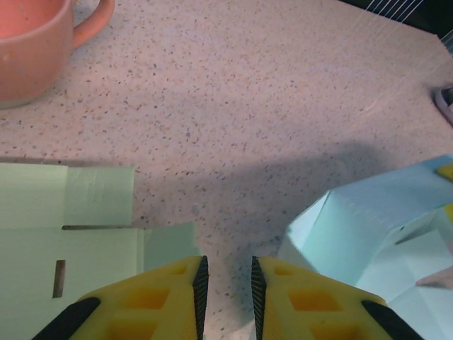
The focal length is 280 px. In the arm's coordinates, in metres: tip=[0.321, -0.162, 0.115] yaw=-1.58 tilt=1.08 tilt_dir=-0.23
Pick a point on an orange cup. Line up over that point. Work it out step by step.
Orange cup: at (39, 37)
Spot straight below the gripper: (167, 303)
Error right in the image ≈ -0.101 m
Error up in the image ≈ 0.120 m
Image right, in the arm's axes = (cos(yaw), sin(yaw)) = (cos(-1.58), sin(-1.58)) = (-0.009, -1.000)
Image up, in the arm's axes = (-sin(yaw), cos(yaw)) = (1.000, -0.009)
Move = error right · image right + error up · image up = -0.101 · (-0.009, -1.000) + 0.120 · (1.000, -0.009) = (0.121, 0.100) m
Target = tip + move = (0.321, -0.162) + (0.121, 0.100) = (0.442, -0.062) m
Length of the move = √(0.121² + 0.100²) = 0.157 m
Lined up already (within 0.02 m)? 0.157 ≥ 0.02, so no
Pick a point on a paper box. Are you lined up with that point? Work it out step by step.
Paper box: at (376, 234)
Spot straight below the gripper: (167, 303)
Error right in the image ≈ 0.076 m
Error up in the image ≈ 0.024 m
Image right, in the arm's axes = (cos(yaw), sin(yaw)) = (cos(-1.58), sin(-1.58)) = (-0.009, -1.000)
Image up, in the arm's axes = (-sin(yaw), cos(yaw)) = (1.000, -0.009)
Move = error right · image right + error up · image up = 0.076 · (-0.009, -1.000) + 0.024 · (1.000, -0.009) = (0.023, -0.076) m
Target = tip + move = (0.321, -0.162) + (0.023, -0.076) = (0.344, -0.238) m
Length of the move = √(0.023² + (-0.076)²) = 0.079 m
Lined up (within 0.02 m)? 0.079 ≥ 0.02, so no
